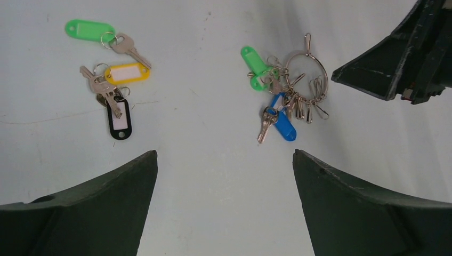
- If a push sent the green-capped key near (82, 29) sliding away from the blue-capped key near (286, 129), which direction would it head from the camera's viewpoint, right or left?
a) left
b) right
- a
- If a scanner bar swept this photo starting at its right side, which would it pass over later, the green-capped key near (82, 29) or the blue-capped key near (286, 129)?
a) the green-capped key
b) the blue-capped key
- a
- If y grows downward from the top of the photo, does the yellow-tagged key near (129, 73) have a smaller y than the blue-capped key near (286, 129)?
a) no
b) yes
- b
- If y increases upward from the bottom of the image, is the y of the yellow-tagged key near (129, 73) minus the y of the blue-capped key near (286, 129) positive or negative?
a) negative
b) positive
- b
